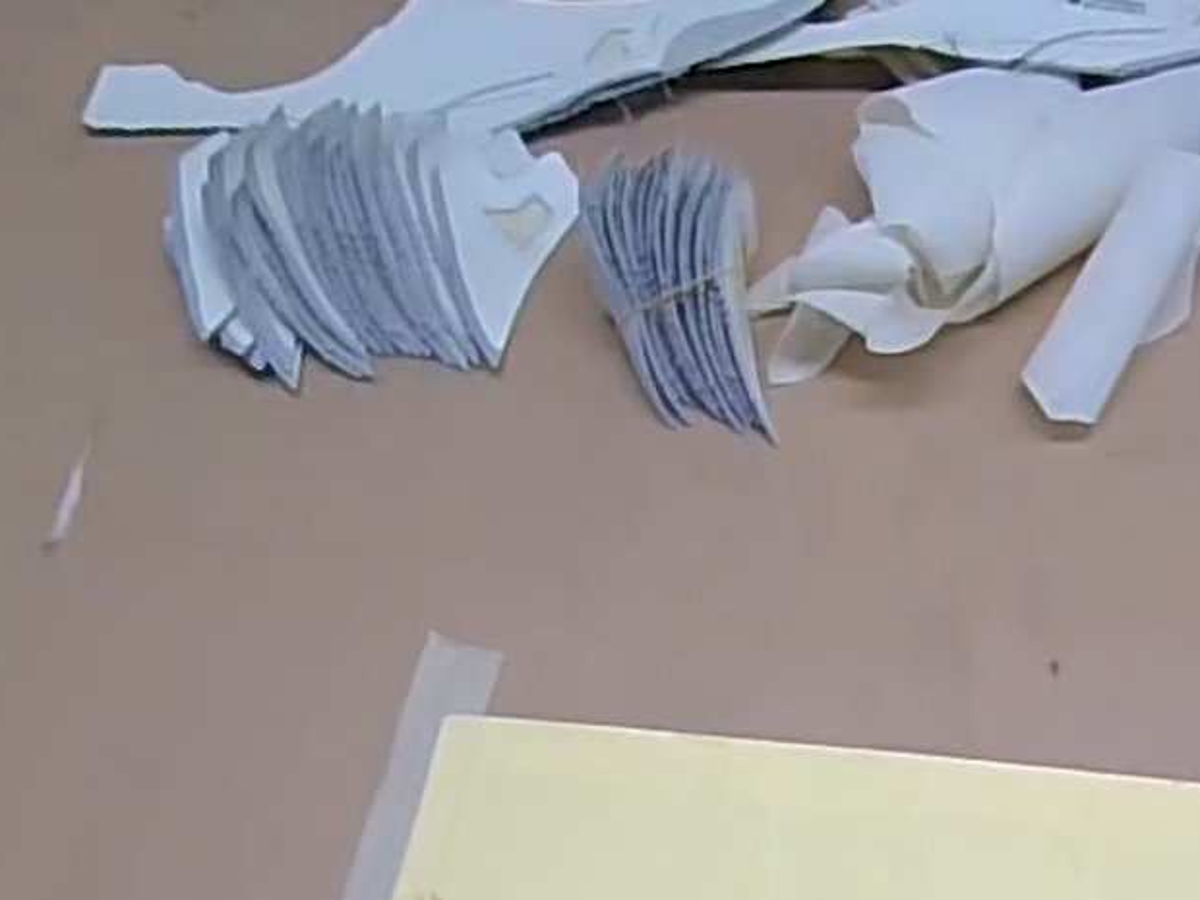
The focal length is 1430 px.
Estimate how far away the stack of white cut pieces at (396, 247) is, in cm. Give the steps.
Edge pixels: (163, 224), (574, 224)
Physical span ≈ 13.4 cm
Span in pixels = 574 − 163 = 411 px
Depth = focal length × physical span / span in pixels = 1430 × 13.4 / 411 = 46.6 cm
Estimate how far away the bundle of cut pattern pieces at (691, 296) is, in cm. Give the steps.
Edge pixels: (662, 151), (687, 426)
Physical span ≈ 8.7 cm
Span in pixels = √((687 − 662)² + (426 − 151)²) = 276 px
Depth = focal length × physical span / span in pixels = 1430 × 8.7 / 276 = 45.1 cm
